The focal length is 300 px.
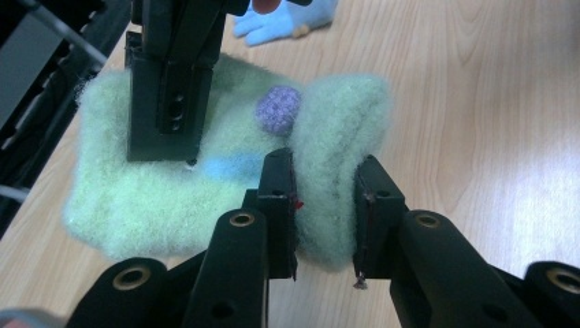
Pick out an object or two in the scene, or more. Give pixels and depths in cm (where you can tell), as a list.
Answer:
- sock (170, 190)
- purple pompom (278, 108): 10.8 cm
- blue glove (287, 21): 32.3 cm

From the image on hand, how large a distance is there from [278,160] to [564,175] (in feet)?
0.658

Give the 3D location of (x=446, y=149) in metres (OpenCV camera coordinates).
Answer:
(0.117, -0.010, 0.218)

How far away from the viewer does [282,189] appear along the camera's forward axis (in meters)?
0.078

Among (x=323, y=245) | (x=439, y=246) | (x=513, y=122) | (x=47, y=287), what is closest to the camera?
(x=439, y=246)

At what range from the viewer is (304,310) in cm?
20.7

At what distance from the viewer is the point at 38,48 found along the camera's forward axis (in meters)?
1.357

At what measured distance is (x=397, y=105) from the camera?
24.7cm

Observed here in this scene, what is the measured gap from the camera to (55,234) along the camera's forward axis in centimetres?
33.2

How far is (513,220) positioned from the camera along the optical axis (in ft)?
0.608

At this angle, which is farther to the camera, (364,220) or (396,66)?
(396,66)

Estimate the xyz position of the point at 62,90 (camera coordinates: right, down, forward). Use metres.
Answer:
(-1.184, -0.382, 1.537)

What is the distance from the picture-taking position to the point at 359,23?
298 millimetres

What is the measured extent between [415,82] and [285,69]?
0.129m

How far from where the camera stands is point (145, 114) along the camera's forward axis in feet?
0.350

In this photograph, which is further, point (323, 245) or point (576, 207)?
point (576, 207)

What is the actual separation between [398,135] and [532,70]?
10.8cm
